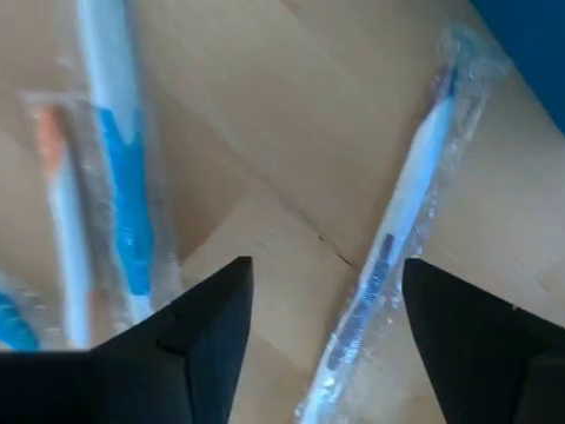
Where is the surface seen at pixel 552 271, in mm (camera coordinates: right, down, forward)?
(112, 25, 154)

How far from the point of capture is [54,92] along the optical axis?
12.4 cm

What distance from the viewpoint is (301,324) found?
0.499 feet

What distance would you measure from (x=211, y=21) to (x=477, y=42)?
0.09 meters

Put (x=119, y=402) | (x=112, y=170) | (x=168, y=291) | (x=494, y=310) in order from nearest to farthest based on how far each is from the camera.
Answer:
(x=119, y=402) → (x=494, y=310) → (x=112, y=170) → (x=168, y=291)

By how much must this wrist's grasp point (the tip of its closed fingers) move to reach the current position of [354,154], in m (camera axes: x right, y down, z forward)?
(0.011, -0.038, 0.027)

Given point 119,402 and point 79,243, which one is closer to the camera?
point 119,402

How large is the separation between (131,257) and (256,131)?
0.193 ft

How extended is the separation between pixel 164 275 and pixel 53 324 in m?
0.05

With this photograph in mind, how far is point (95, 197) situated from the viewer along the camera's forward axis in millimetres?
133

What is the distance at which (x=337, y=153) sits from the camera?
13.5cm

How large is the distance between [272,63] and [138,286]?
87mm

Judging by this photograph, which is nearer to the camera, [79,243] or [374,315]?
[79,243]

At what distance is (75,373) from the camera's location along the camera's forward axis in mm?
35

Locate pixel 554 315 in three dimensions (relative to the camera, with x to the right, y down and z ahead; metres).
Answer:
(0.118, 0.044, 0.159)

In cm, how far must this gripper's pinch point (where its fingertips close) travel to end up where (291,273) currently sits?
3.9

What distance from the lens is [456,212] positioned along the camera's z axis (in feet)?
0.47

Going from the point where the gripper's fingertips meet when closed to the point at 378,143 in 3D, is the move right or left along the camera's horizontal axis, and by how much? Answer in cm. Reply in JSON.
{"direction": "right", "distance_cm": 2.0}

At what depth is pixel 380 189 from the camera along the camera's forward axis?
139mm

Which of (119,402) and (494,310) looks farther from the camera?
(494,310)

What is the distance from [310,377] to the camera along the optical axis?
0.521ft

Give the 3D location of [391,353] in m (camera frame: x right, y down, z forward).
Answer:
(0.046, 0.059, 0.158)

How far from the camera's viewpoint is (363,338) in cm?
15.5

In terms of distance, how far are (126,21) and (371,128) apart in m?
0.09

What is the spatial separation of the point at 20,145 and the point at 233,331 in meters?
0.10

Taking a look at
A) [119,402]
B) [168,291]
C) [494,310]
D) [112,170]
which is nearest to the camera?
[119,402]

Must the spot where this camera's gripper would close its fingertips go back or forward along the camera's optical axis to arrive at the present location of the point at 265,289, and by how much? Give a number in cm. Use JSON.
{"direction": "forward", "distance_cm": 3.8}
